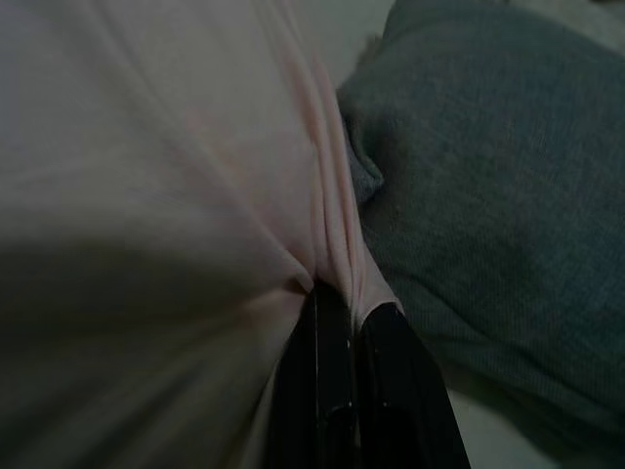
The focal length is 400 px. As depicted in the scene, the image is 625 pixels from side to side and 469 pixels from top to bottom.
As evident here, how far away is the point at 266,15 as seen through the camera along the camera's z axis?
0.392 ft

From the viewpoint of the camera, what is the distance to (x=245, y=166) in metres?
0.10

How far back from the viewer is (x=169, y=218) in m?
0.08

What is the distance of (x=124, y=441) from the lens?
3.24 inches

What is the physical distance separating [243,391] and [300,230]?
3.9 cm

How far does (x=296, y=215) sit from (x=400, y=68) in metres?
0.07

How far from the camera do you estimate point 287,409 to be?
0.07 meters

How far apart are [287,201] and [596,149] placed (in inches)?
3.61

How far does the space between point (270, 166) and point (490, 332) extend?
79mm

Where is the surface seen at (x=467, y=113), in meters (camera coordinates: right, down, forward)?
(0.047, -0.035, 0.120)

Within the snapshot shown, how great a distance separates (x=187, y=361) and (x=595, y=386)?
0.366ft

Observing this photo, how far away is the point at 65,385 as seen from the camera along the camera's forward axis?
0.08m

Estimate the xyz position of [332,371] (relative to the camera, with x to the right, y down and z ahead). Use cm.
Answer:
(0.4, 2.6, 7.2)

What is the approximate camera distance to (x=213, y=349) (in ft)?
0.30

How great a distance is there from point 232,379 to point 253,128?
0.06 metres

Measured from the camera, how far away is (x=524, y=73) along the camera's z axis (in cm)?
12.7

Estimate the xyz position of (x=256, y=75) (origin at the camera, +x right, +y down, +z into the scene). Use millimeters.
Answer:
(-15, -42, 108)

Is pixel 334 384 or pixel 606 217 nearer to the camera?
pixel 334 384

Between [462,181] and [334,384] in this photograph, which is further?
[462,181]

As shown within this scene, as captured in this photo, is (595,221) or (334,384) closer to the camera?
(334,384)

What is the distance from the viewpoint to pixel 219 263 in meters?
0.09
